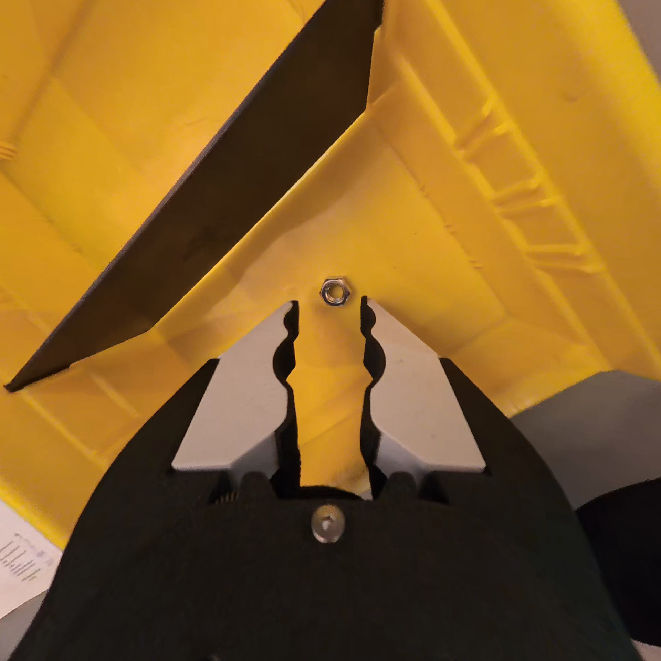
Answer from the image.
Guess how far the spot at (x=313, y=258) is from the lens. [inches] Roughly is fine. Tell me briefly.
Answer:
It's about 6 inches away.
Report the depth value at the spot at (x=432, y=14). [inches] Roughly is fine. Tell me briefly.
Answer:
Looks like 3 inches.
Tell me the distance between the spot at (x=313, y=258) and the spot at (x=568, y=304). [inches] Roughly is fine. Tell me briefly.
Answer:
5 inches or so.
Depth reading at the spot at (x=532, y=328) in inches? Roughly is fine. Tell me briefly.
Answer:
5 inches.
